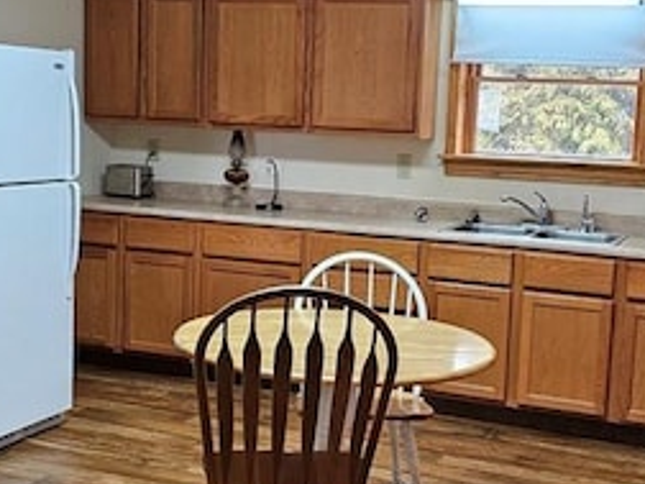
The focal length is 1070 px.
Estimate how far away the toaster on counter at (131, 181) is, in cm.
568.0
